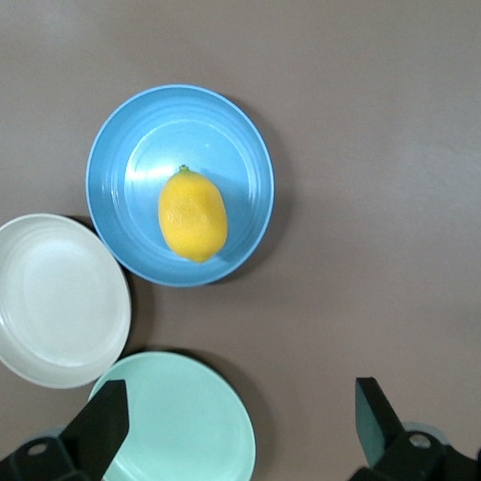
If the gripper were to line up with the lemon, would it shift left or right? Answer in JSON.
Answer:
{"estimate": "left"}
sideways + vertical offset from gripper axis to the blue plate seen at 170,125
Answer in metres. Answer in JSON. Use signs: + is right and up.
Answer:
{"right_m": -0.086, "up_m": 0.151}
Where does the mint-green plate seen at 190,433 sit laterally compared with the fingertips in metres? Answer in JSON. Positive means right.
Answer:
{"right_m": -0.073}
